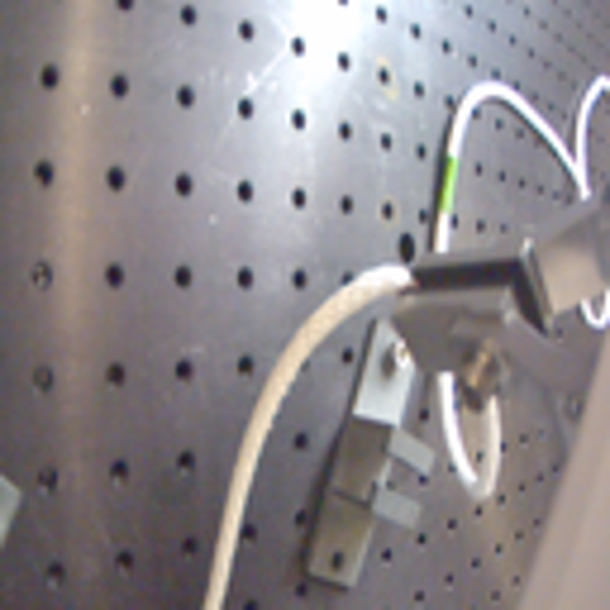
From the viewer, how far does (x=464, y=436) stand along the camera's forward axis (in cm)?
25.5

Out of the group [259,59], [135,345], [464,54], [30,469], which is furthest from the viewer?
[464,54]

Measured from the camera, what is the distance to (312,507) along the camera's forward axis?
19.7 cm

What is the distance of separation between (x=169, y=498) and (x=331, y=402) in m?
0.07

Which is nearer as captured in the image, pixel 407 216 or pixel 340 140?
pixel 340 140

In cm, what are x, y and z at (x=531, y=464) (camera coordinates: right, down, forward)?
(14.4, 7.6, 29.9)

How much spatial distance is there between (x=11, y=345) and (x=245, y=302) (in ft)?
0.27

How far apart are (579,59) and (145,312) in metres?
0.38

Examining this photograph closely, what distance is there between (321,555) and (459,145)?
0.548ft

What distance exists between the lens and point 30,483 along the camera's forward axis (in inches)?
5.29

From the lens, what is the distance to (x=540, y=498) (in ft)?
1.01

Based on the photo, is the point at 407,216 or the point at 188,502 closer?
the point at 188,502

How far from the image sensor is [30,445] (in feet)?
0.44

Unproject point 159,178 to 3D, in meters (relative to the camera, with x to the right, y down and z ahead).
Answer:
(-0.050, -0.033, 0.160)

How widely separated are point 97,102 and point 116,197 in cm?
2.5

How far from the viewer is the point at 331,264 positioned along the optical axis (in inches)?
7.97

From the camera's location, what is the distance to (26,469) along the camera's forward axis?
0.438ft

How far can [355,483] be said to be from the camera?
0.19 m

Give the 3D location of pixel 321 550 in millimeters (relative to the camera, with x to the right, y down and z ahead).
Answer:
(5, 74, 194)

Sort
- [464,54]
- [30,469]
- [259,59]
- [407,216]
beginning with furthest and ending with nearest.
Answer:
[464,54] > [407,216] > [259,59] > [30,469]

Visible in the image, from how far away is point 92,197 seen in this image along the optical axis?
147 mm

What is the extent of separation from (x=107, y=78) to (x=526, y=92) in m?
0.26

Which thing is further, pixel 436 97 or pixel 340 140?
pixel 436 97
